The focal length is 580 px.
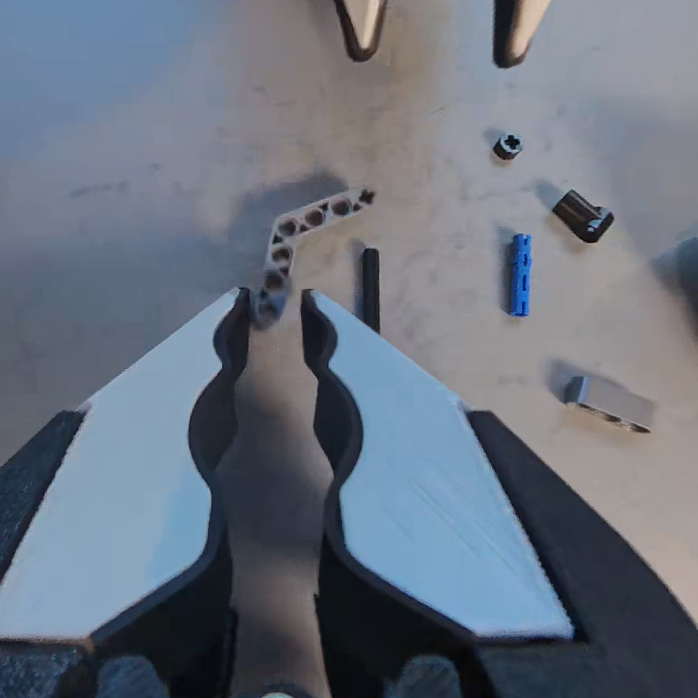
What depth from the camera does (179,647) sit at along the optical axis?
6.9 centimetres

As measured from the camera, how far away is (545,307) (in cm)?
17.6

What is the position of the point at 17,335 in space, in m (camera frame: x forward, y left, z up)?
(0.143, 0.088, 0.003)

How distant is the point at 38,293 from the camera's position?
14.6cm

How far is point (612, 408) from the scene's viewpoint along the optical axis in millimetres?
164

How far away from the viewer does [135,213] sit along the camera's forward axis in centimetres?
15.7

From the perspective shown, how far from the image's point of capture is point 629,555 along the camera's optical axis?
3.01 inches

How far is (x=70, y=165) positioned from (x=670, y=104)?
7.42 inches

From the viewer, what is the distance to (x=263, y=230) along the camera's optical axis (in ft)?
0.54

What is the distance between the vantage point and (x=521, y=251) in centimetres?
17.2

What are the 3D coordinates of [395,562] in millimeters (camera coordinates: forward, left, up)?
(72, -5, -26)

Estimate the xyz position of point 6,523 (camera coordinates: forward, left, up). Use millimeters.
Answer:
(70, 45, -23)

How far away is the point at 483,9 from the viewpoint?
197 millimetres
